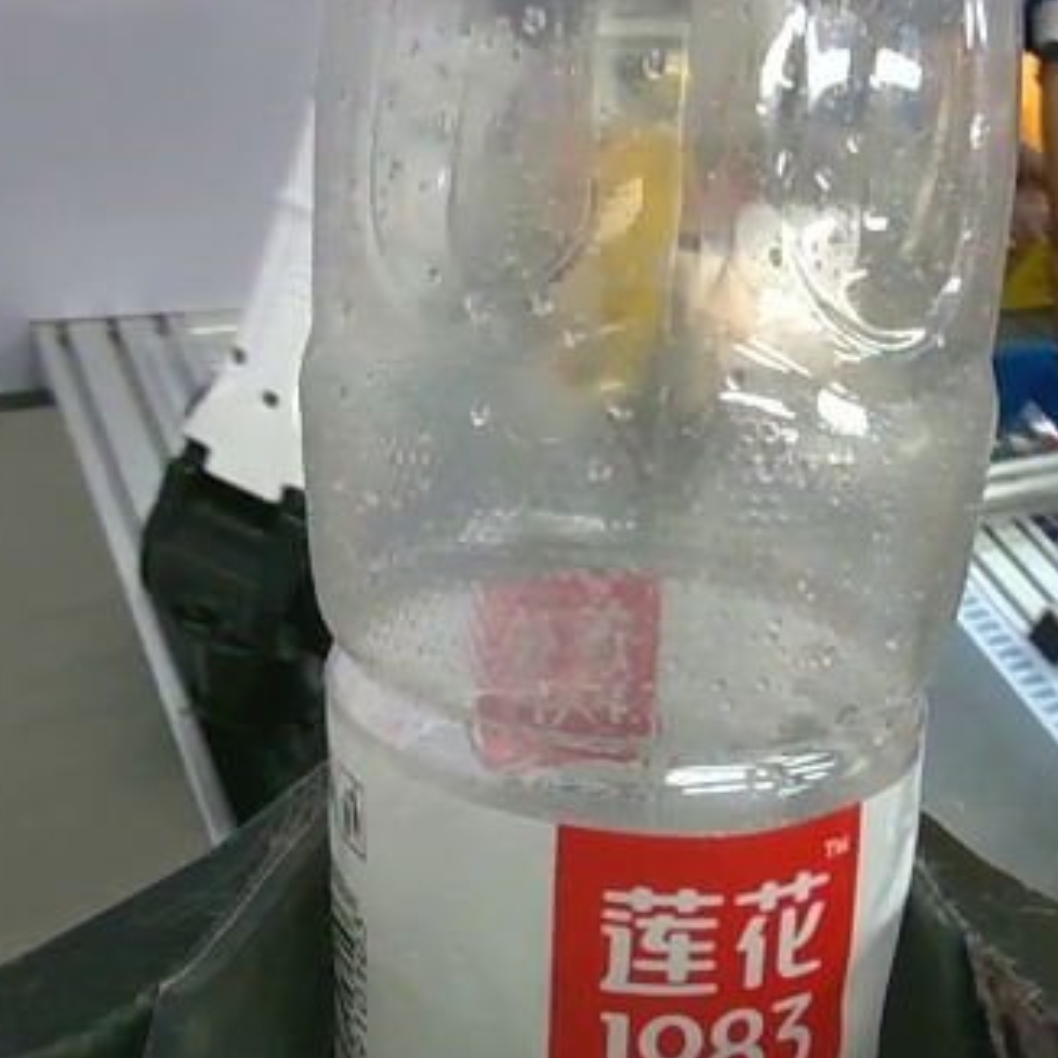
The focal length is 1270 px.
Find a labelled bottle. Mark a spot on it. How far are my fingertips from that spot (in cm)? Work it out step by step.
Where the fingertips would meet: pixel (599, 785), depth ~ 14.9 cm
Labelled bottle: pixel (663, 108), depth ~ 7.6 cm
Ahead = object depth - fingertip depth = 7.6 - 14.9 = -7.3 cm
Right of the fingertips ~ 0.3 cm
Down from the fingertips ~ -5.0 cm
Straight-line distance = sqrt(ahead**2 + right**2 + down**2) = sqrt((-7.3)**2 + 0.3**2 + (-5.0)**2) = 8.9 cm
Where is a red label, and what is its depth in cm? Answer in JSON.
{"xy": [699, 946], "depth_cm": 8.6}
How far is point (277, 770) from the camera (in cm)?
58.2
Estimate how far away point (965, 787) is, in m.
0.718
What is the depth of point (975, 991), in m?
0.086
